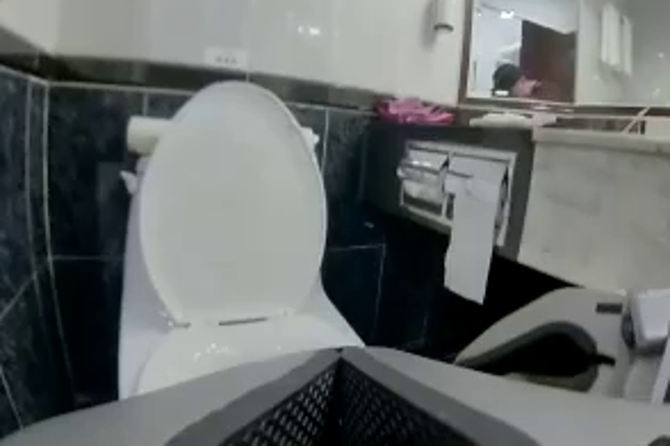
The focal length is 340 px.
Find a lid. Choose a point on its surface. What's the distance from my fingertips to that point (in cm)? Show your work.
Where the fingertips would meet: pixel (365, 332), depth: about 11.0 cm
Lid: pixel (233, 199), depth: about 63.2 cm
Ahead = object depth - fingertip depth = 63.2 - 11.0 = 52.2 cm
Right of the fingertips: about -21.2 cm
Down from the fingertips: about -0.7 cm
Straight-line distance = sqrt(ahead^2 + right^2 + down^2) = sqrt(52.2^2 + (-21.2)^2 + (-0.7)^2) = 56.3 cm
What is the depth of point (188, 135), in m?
0.59
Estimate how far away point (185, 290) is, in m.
0.56
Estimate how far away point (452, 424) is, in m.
0.06
